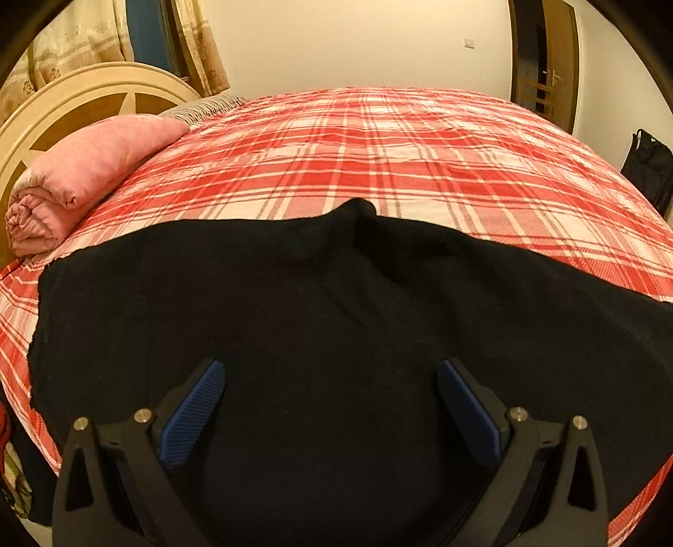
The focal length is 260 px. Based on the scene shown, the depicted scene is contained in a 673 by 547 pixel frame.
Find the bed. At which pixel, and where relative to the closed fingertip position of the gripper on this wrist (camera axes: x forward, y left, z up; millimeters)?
[400, 147], offset (190, -102, 233)

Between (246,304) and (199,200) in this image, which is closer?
(246,304)

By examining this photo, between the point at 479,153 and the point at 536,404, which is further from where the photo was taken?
the point at 479,153

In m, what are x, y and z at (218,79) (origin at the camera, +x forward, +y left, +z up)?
(1.192, 0.745, 1.390)

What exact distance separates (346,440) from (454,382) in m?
0.047

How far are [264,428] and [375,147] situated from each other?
1.178 ft

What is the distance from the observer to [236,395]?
3.88 inches

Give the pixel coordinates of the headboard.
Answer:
(84, 97)

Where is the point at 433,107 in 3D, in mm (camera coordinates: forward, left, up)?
(533, -285, 487)

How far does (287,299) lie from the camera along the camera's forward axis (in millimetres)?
127

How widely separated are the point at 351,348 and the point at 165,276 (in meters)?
0.114

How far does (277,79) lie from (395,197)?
190.1 centimetres

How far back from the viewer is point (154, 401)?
3.81 inches

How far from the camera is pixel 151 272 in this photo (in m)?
0.133

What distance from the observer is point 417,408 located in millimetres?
92

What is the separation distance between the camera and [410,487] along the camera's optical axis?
0.070 metres

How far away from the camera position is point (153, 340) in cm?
11.7

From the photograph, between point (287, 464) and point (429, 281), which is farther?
point (429, 281)

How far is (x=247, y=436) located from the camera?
87 millimetres
